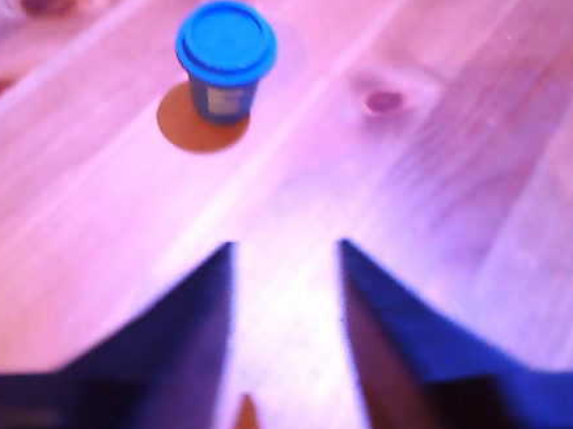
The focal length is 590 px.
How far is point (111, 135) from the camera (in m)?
0.231
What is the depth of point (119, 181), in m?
0.221
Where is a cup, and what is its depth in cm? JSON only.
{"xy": [225, 45], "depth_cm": 21.0}
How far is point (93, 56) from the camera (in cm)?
25.0
